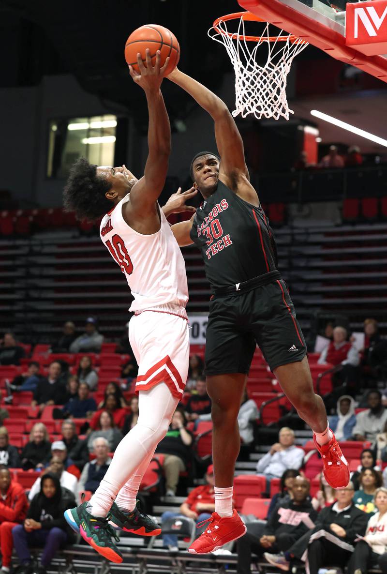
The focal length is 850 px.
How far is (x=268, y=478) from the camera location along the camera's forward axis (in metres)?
10.7

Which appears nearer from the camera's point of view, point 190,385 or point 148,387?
point 148,387

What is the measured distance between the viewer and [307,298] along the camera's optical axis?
59.8 feet

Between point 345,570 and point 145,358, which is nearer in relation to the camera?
point 145,358

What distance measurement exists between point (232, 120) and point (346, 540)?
5.58 meters

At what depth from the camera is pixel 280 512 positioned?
9.23 metres

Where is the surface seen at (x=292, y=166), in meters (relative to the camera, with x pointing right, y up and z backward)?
(2.57, 3.12, -22.02)

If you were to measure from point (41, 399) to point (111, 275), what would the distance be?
661cm

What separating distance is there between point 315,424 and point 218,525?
803mm

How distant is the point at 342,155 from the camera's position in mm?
23266

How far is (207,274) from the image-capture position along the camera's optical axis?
4.78 meters

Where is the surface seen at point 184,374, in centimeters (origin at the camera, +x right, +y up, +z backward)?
(-5, -45, -437)

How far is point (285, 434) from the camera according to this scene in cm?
1066

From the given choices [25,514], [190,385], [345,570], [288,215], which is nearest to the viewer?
[345,570]

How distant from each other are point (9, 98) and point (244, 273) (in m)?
20.8

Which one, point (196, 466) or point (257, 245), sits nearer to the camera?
point (257, 245)

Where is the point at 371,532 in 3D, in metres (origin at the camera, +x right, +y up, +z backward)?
(1.81, -2.49, -8.63)

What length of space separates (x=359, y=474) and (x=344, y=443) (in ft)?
4.25

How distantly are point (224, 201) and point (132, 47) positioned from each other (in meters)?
0.98

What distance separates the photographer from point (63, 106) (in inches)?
928

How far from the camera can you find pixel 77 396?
14039 mm

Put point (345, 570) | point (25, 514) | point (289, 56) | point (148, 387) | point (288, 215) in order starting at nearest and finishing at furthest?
point (148, 387) < point (289, 56) < point (345, 570) < point (25, 514) < point (288, 215)

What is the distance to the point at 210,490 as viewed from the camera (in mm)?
10297
